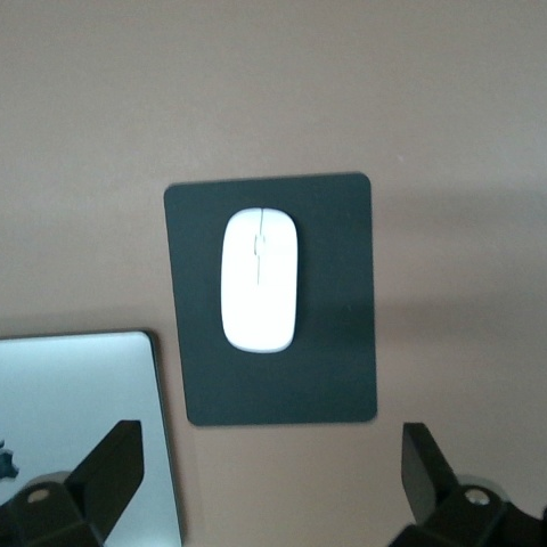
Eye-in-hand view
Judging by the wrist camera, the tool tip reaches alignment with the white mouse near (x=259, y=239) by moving up.
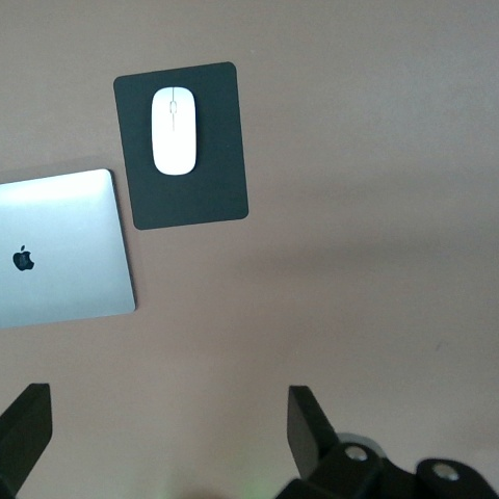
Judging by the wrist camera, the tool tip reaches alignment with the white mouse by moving up.
